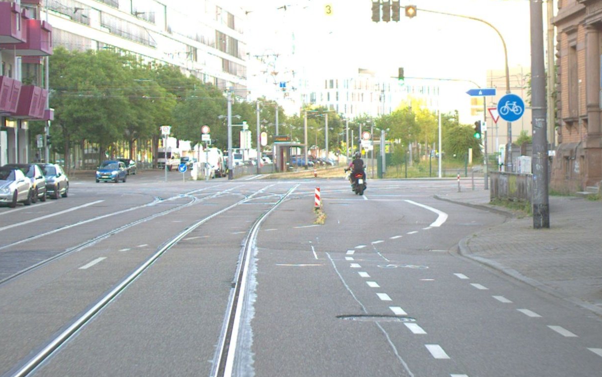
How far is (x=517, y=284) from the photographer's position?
73.0ft

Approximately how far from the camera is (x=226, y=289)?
1971 centimetres

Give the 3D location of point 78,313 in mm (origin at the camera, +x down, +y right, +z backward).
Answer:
(1240, -2216, -16902)

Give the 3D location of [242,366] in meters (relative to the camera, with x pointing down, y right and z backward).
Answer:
(1.28, -0.42, -12.26)

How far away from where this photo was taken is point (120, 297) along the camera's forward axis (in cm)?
1890

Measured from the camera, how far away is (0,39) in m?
67.8

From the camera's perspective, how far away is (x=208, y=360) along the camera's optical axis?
1269 cm

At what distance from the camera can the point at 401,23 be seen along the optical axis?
52036 mm

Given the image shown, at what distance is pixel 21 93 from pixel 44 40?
7406 mm

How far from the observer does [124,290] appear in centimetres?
1981

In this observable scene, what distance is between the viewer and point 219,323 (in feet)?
51.3

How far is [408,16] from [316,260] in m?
26.7

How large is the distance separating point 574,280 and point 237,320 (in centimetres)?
787

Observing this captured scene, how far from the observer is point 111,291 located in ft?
64.8

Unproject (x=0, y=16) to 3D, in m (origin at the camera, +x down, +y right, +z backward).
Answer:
(-5.84, -10.29, -58.14)
